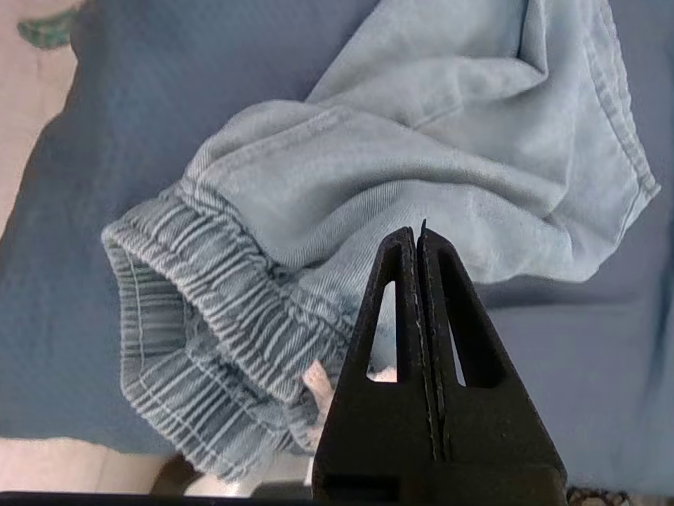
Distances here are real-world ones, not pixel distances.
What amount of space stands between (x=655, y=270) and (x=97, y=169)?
1.700ft

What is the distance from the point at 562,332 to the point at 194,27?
15.30 inches

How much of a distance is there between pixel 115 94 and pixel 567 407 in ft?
1.485

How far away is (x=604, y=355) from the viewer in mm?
432

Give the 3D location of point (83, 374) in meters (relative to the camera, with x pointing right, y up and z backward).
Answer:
(-0.152, -0.073, -0.284)

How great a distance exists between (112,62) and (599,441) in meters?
0.531

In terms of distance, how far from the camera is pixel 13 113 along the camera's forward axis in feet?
2.886

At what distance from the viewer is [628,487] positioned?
18.32 inches

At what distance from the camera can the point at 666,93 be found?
452 mm

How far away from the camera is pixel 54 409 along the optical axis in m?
0.288

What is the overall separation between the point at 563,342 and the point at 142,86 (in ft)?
1.312

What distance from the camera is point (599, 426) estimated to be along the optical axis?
1.437 feet

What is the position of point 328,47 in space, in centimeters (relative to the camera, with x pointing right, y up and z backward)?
(-0.6, 14.6, -32.5)

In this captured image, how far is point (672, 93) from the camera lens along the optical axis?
45.6 centimetres

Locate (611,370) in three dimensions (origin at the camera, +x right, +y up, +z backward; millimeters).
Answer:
(279, -119, -438)

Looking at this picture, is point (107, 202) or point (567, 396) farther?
point (567, 396)

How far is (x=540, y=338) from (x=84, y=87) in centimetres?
39.5

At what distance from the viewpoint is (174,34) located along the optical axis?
29.0 cm

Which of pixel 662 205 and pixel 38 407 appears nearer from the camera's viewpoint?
pixel 38 407

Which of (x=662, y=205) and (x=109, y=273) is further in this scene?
(x=662, y=205)

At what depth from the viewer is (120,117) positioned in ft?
0.920
